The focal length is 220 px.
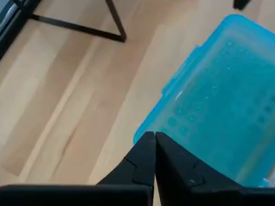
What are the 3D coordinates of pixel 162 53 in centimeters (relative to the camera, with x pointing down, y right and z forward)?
(-7.4, 3.7, 33.0)

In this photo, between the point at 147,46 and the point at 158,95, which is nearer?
the point at 158,95

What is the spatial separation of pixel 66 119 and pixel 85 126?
1.26 inches

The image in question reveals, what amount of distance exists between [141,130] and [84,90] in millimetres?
109

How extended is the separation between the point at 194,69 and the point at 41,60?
244 mm

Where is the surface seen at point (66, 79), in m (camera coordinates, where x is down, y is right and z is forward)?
(-0.037, -0.109, 0.338)

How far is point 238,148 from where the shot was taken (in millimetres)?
258

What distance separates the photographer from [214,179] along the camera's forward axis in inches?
2.43

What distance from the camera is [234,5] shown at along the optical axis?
194mm

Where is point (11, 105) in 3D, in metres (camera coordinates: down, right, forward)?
(0.004, -0.192, 0.333)

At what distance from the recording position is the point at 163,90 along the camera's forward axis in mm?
303

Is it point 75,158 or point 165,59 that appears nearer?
point 75,158

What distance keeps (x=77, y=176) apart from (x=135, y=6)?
0.932 feet

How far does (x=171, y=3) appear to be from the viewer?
365 millimetres

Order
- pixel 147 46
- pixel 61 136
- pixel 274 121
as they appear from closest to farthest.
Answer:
1. pixel 274 121
2. pixel 61 136
3. pixel 147 46

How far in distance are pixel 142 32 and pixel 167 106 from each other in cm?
13.7

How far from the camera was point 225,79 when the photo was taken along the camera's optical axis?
29.1cm

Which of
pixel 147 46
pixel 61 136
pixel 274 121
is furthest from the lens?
pixel 147 46

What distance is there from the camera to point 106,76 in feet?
1.080

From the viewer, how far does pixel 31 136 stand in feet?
1.012

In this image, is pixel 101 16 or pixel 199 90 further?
pixel 101 16

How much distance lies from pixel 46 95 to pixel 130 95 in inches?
5.14
